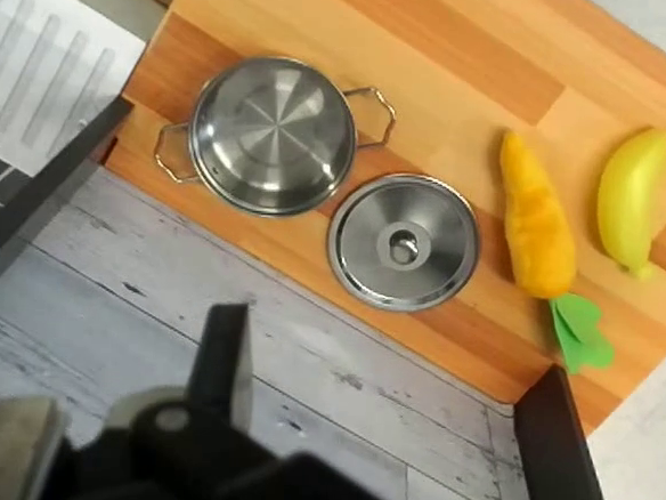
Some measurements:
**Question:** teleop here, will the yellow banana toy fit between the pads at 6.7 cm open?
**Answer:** Yes.

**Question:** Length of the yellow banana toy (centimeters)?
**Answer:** 8.5 cm.

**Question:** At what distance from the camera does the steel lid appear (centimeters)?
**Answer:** 54.1 cm.

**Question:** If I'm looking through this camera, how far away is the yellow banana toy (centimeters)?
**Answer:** 49.8 cm.

